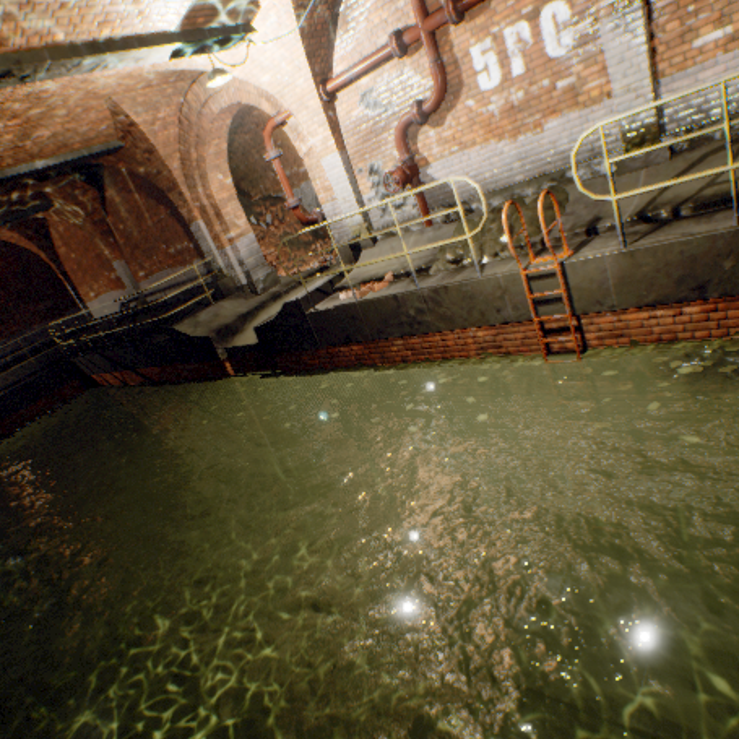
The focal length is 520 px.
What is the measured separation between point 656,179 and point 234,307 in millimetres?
9330

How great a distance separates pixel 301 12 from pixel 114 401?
1362 cm

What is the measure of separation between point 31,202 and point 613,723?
57.1ft

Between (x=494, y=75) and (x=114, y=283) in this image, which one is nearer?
(x=494, y=75)

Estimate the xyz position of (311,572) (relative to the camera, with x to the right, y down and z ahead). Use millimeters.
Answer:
(-1256, 4307, 10680)

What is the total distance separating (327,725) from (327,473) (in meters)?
5.37

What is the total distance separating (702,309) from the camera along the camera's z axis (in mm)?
5815

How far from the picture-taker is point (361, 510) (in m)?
11.1

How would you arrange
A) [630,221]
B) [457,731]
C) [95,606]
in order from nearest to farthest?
[630,221]
[457,731]
[95,606]

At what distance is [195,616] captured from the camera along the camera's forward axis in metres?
11.2

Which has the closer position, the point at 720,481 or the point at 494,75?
the point at 720,481

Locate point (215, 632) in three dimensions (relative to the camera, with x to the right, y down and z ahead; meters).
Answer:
(-3.28, 5.58, 10.50)

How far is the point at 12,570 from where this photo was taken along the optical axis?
1513cm

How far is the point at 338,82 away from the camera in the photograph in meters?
9.18

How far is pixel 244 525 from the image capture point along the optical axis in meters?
13.0

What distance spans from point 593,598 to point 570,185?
19.7 feet

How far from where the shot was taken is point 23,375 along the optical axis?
681 inches

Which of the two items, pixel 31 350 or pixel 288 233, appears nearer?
pixel 288 233

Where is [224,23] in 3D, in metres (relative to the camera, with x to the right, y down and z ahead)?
(-2.19, -5.16, 7.99)

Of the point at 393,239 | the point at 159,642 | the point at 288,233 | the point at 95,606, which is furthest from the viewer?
the point at 288,233

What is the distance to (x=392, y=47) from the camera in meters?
8.31

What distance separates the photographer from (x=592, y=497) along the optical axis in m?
7.86

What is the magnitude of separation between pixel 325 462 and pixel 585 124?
25.7 feet
